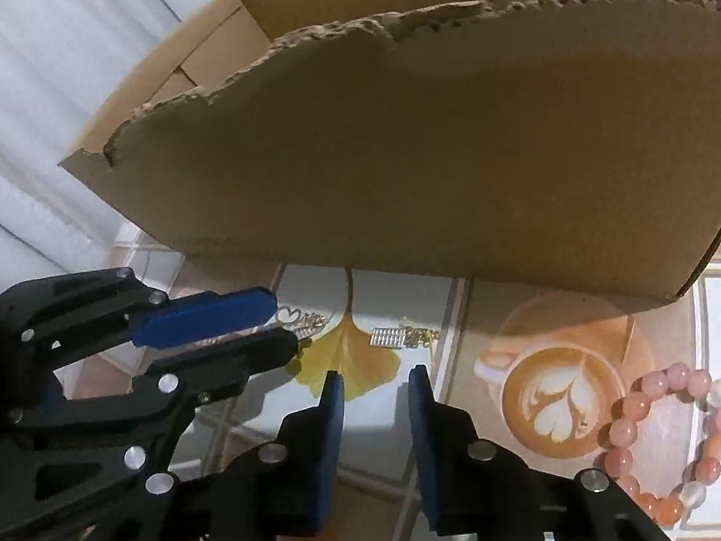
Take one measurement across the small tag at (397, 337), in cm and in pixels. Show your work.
Real size ≈ 2.9 cm
Edges: (369, 339), (438, 336)
Size in pixels = √((438 − 369)² + (339 − 336)²) = 69 px
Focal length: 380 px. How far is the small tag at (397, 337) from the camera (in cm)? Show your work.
Distance from the camera = focal length × real size / size in pixels = 380 × 2.9 / 69 = 16.0 cm
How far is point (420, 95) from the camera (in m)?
0.070
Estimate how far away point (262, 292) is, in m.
0.146
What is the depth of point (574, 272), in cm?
11.7
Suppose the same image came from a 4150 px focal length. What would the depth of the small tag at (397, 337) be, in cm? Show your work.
Distance from the camera = focal length × real size / size in pixels = 4150 × 2.9 / 69 = 174.4 cm
